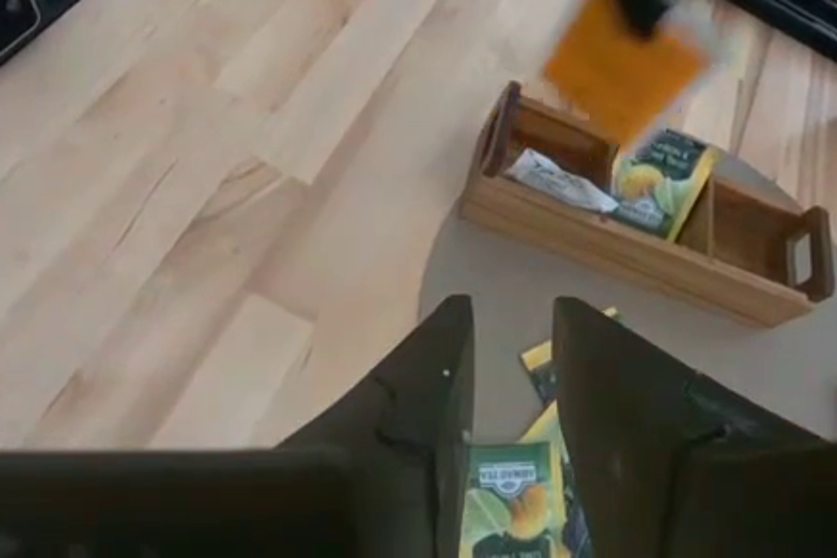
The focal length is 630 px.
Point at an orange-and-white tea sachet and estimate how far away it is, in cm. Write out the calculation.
Pixel: (622, 60)
Endpoints: (565, 35), (668, 104)
Apparent span = √((668 − 565)² + (104 − 35)²) = 124 px
Physical span ≈ 5.3 cm
Depth = focal length × physical span / apparent span = 630 × 5.3 / 124 = 26.9 cm
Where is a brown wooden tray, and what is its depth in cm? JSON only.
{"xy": [621, 250], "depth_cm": 40.6}
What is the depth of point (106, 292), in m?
0.331
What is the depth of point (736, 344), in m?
0.435
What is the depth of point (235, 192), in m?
0.379
